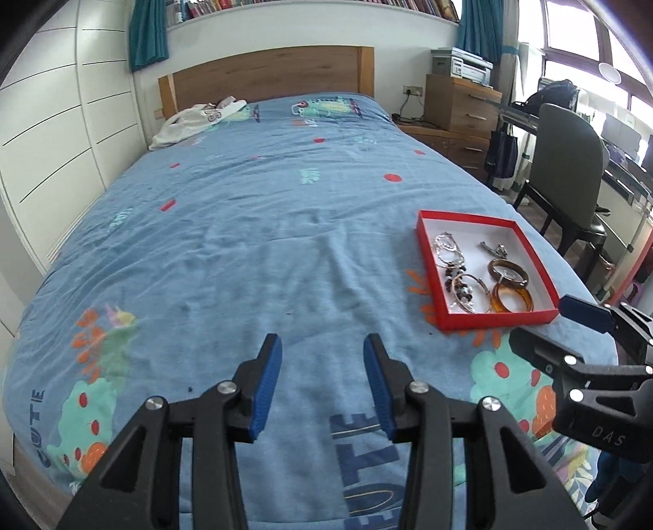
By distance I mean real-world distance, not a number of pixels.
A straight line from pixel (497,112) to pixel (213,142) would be 1.94 m long.
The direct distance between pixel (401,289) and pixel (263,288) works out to 0.18 m.
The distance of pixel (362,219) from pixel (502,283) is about 0.26 m.
